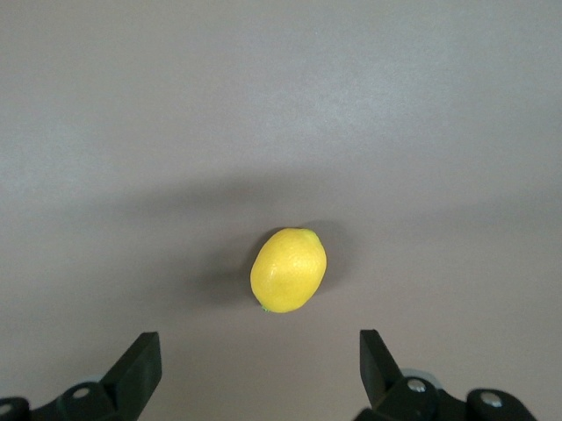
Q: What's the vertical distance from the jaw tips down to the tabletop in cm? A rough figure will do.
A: 19 centimetres
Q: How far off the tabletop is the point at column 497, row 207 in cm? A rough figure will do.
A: 0 centimetres
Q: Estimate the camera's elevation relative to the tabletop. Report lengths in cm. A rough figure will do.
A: 33 centimetres
